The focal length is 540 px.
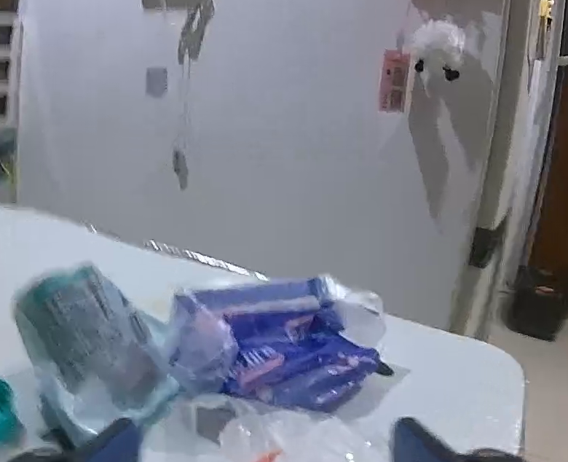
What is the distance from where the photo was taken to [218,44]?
39.52 inches

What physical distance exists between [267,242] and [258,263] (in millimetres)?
51

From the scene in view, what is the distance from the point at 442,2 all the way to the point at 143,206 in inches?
29.15

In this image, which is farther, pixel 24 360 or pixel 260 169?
pixel 260 169

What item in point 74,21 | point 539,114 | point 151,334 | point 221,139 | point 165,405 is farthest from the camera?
point 539,114

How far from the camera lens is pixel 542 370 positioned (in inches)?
73.11

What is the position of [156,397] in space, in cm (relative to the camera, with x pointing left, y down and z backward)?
(6.7, 8.6, -26.9)

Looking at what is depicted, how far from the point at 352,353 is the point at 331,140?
2.232 feet

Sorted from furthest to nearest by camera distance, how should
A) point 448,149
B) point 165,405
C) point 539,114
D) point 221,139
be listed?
point 539,114 → point 221,139 → point 448,149 → point 165,405

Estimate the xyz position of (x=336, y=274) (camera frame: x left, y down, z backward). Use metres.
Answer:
(-0.097, 0.079, -0.997)

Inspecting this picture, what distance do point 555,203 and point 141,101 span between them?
2.277m

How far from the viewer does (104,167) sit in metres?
1.192

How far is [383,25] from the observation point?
2.819 feet

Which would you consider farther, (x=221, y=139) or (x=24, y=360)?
(x=221, y=139)

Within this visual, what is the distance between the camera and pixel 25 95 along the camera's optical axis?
1.265 metres

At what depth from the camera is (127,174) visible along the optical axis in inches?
45.97

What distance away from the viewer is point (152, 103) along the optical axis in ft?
3.607

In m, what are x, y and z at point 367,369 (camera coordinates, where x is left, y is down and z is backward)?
(-0.049, 0.079, -0.304)

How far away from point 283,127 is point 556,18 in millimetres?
1972

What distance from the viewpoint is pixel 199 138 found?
1.067m

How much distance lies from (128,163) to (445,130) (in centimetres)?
67.5

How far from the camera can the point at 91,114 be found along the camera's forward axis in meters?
1.179

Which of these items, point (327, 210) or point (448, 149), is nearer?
point (448, 149)
